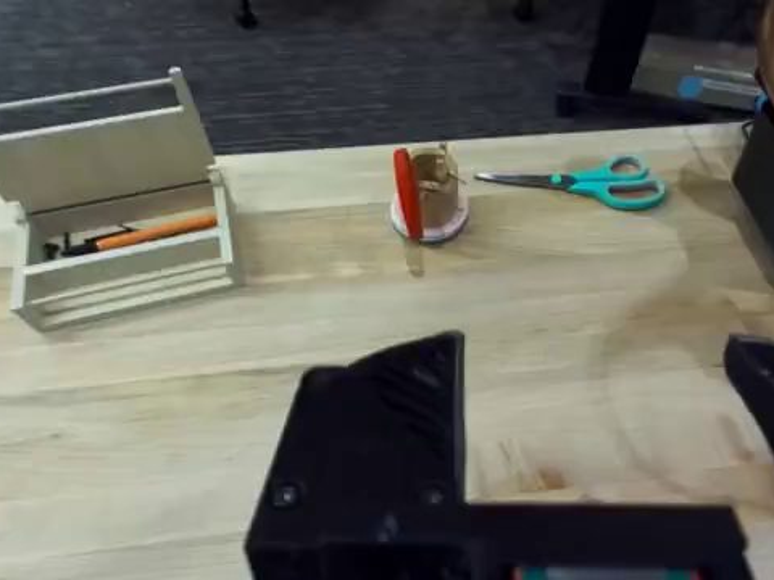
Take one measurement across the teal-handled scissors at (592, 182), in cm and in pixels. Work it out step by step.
Real size ≈ 18.3 cm
Endpoints: (497, 182), (663, 182)
Size in the image = 663 − 497 = 166 px
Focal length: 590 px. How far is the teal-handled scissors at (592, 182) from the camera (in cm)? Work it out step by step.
Depth = focal length × real size / size in the image = 590 × 18.3 / 166 = 65.0 cm
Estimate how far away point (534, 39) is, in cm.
221.6
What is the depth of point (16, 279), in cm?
51.4
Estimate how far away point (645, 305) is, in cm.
57.5
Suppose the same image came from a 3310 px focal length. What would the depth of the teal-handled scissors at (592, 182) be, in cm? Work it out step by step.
Depth = focal length × real size / size in the image = 3310 × 18.3 / 166 = 364.9 cm
